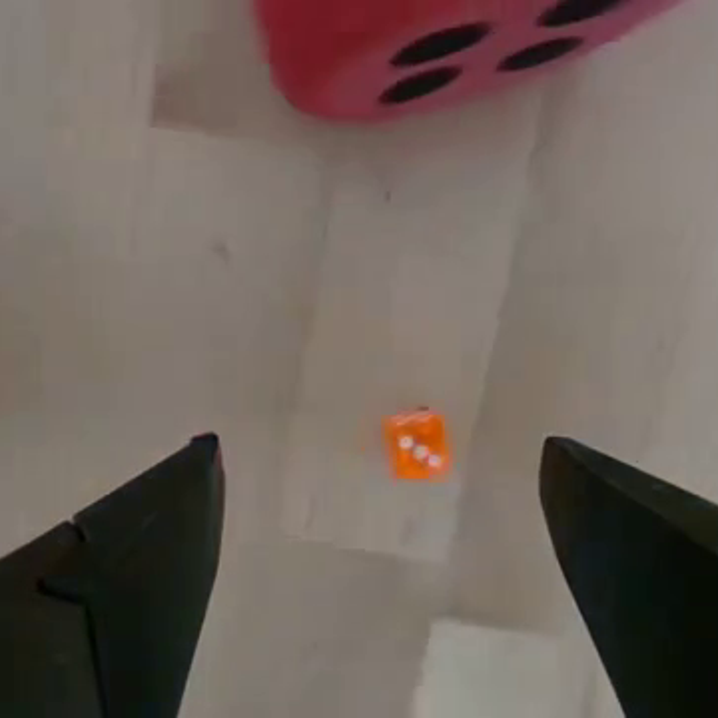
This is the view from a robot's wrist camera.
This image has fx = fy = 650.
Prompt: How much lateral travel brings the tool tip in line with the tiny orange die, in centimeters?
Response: right 1.2 cm

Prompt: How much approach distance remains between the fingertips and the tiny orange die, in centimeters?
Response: roughly 5.1 cm

